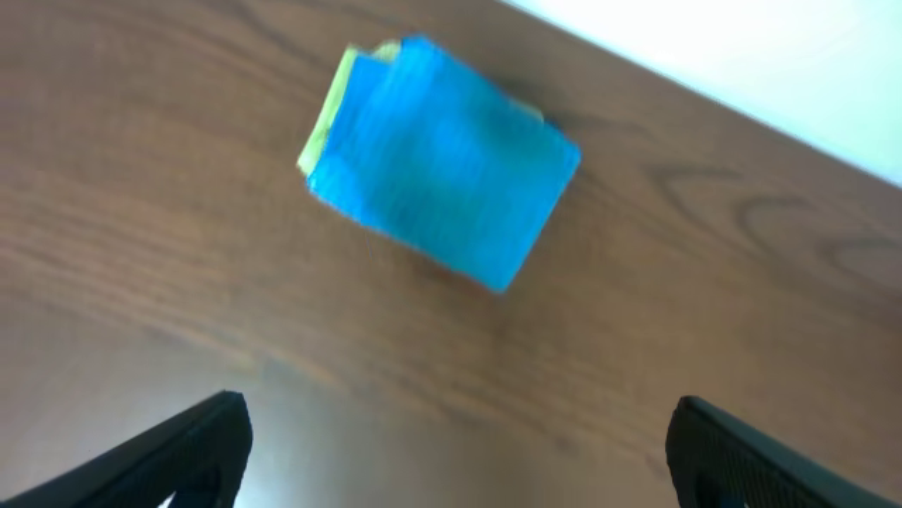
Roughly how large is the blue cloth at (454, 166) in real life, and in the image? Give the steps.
Actual span ≈ 15.9 cm
Edge pixels: (343, 103), (547, 218)
Apparent span = √((547 − 343)² + (218 − 103)²) = 234 px
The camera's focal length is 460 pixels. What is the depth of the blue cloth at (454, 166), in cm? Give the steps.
Distance from the camera = focal length × actual span ÷ apparent span = 460 × 15.9 ÷ 234 = 31.3 cm
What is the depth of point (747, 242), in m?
0.425
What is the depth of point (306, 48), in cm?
34.9
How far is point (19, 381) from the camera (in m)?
0.270
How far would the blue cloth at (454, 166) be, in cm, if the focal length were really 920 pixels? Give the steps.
Distance from the camera = focal length × actual span ÷ apparent span = 920 × 15.9 ÷ 234 = 62.5 cm
